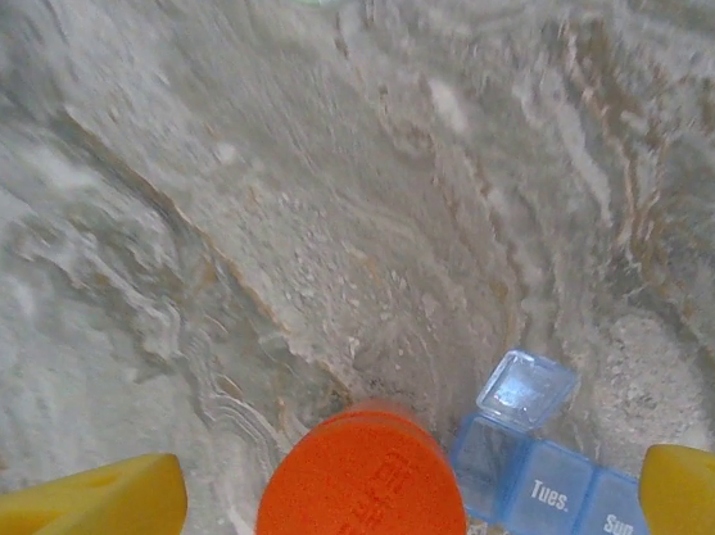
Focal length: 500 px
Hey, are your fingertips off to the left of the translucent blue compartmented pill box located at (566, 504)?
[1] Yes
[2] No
[1] Yes
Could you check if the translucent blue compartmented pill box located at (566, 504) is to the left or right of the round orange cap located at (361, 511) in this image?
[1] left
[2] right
[2] right
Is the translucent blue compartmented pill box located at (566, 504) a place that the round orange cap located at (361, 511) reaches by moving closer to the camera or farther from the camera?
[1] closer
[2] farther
[2] farther
